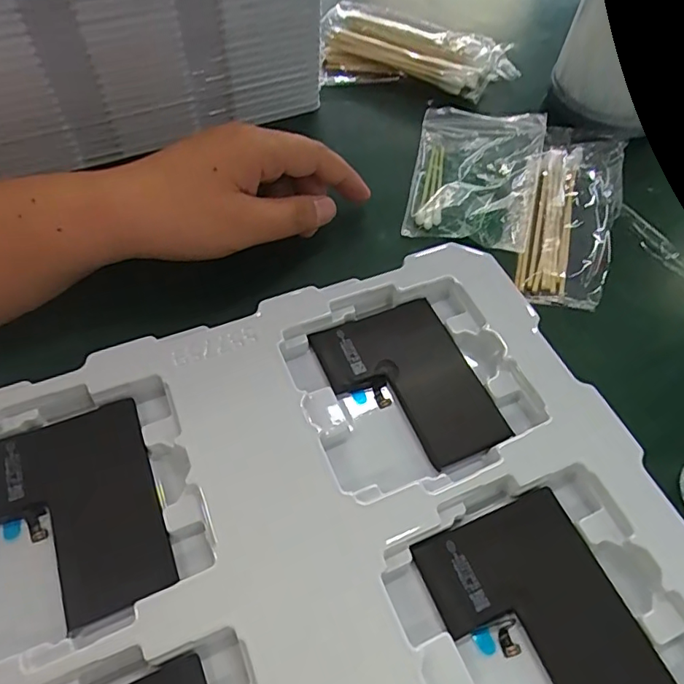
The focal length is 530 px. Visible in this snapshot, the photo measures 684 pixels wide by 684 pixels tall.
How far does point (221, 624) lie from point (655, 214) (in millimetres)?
334

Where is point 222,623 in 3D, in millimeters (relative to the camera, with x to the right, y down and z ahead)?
(-38, 90, 169)

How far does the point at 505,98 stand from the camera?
0.41 metres

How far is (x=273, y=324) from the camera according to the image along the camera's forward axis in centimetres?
23.2

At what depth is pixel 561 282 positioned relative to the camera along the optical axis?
291 millimetres

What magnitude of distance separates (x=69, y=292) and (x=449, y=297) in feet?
0.61

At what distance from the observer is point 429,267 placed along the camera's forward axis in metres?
0.25

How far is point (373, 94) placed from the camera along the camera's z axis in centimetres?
38.6

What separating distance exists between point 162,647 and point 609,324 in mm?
245

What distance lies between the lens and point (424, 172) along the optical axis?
330 millimetres

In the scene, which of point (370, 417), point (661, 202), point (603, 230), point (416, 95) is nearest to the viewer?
point (370, 417)

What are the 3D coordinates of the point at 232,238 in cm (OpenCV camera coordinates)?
(-5.4, -5.1, 26.3)

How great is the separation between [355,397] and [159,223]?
12.2 cm

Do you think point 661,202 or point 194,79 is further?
point 661,202

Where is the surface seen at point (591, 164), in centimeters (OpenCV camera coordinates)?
(15.6, -11.1, 32.8)

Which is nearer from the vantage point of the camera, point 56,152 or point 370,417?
point 370,417

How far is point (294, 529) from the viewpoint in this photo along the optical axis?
0.614ft

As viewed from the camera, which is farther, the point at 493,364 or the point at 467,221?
the point at 467,221

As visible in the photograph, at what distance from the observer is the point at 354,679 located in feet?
0.54

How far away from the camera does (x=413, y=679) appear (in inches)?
6.44

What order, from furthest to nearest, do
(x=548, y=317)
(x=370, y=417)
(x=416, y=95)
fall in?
1. (x=416, y=95)
2. (x=548, y=317)
3. (x=370, y=417)

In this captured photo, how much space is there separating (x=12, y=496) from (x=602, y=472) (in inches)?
8.75

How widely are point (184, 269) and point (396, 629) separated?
0.604 feet
